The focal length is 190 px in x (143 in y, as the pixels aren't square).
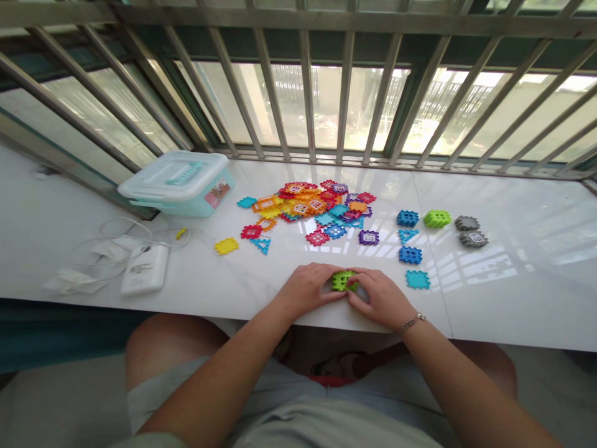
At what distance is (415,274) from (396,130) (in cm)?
59.8

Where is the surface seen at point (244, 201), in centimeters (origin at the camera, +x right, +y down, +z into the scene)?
(-15.9, -8.8, 62.8)

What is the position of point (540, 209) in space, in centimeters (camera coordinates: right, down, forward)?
(99.6, -7.8, 63.9)

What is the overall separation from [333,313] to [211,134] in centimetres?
90.5

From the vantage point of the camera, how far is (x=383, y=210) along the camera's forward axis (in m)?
1.028

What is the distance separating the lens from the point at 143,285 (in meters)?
0.465

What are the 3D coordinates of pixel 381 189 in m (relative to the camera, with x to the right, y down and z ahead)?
(0.415, -0.225, 0.910)

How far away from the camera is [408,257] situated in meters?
0.429

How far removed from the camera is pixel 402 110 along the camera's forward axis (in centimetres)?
54.4

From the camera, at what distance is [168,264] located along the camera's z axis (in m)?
0.516

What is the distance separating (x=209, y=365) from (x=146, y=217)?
0.531 meters

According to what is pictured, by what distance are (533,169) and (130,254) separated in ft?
4.195

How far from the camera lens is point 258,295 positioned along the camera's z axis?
0.426m

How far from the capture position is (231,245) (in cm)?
52.9

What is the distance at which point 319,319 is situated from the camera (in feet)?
1.239

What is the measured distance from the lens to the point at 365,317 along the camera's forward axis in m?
0.343
